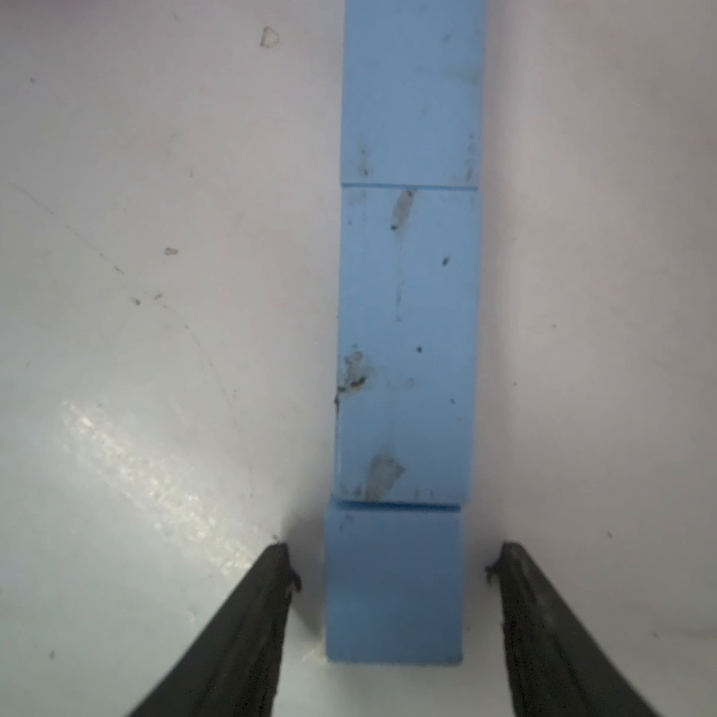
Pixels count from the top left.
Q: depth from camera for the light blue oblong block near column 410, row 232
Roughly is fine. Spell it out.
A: Eight centimetres
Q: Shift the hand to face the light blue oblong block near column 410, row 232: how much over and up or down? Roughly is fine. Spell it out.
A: Right by zero centimetres; up by seven centimetres
